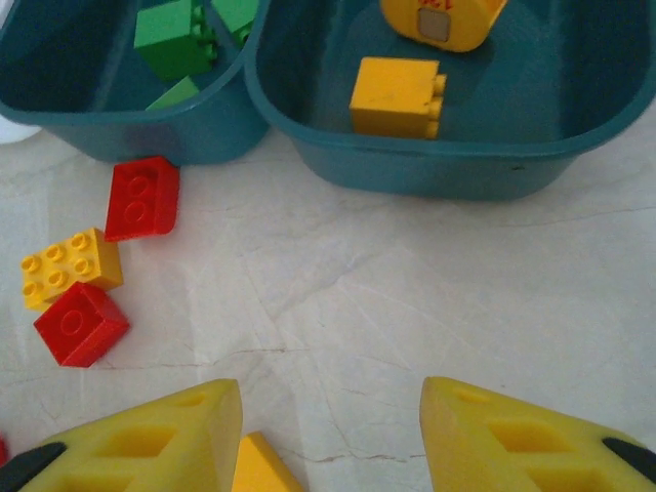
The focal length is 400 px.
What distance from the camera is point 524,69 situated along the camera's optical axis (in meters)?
0.224

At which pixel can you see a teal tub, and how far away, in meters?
[451, 169], 0.164 meters

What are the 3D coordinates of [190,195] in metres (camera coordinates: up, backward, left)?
(0.032, -0.244, 0.081)

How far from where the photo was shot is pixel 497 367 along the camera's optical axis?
0.179 meters

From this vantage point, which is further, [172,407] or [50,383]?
[50,383]

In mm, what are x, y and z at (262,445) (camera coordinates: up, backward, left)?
(-89, -179, 27)

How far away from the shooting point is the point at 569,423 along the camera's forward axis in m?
0.067

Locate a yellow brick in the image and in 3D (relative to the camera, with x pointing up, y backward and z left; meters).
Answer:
[261,469], at (-0.094, -0.170, 0.026)

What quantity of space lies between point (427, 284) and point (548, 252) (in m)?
0.059

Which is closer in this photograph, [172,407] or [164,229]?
[172,407]

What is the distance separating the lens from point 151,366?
0.212 metres

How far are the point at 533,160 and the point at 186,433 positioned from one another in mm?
138

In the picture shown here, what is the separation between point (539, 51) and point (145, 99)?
0.822ft

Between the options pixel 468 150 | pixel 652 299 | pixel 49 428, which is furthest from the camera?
pixel 49 428

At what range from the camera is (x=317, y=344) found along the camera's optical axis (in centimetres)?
19.8

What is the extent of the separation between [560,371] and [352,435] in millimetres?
95

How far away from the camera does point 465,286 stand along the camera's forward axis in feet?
0.634

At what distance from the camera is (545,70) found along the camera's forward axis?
0.722 feet

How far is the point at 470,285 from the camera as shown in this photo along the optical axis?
193 mm
